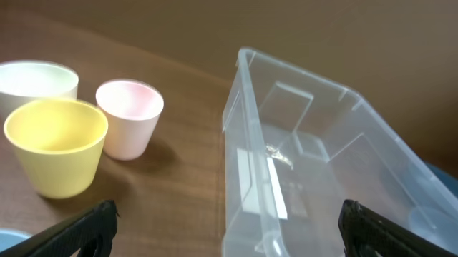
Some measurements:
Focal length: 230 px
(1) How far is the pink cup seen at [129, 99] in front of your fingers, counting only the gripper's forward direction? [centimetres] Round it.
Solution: 23 cm
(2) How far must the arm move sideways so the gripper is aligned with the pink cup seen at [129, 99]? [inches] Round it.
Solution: left by 5 in
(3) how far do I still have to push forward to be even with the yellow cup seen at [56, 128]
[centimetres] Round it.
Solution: 14 cm
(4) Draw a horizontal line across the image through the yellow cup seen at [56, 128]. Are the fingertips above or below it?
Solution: below
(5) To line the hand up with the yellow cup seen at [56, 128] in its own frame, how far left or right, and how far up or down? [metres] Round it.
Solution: left by 0.18 m, down by 0.03 m
